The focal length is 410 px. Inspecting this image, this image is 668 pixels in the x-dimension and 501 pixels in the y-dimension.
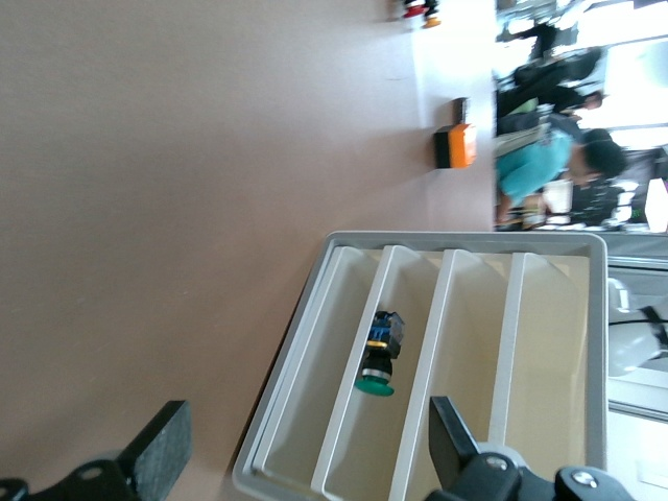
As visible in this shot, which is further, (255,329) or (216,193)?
(255,329)

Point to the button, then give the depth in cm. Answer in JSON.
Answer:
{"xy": [379, 356], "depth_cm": 39.0}

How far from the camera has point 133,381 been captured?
28.2 cm

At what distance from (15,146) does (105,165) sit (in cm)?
4.9

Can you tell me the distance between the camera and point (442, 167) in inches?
33.95

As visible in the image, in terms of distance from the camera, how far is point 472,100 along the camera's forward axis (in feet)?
3.648

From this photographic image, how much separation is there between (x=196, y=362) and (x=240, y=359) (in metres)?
0.053

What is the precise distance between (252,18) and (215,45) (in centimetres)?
5.9

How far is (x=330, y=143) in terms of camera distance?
0.490 m

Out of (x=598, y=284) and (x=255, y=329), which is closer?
(x=598, y=284)

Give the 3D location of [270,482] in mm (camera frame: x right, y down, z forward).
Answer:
(-59, 202, 357)

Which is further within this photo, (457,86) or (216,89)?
(457,86)

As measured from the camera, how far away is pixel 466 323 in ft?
1.419

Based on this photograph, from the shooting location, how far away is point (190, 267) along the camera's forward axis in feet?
1.047

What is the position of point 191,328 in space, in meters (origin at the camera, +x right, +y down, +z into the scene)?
(-0.117, 0.059, 0.324)

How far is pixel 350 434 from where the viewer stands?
371mm

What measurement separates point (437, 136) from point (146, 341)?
703 mm

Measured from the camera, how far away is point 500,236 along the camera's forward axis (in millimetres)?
398
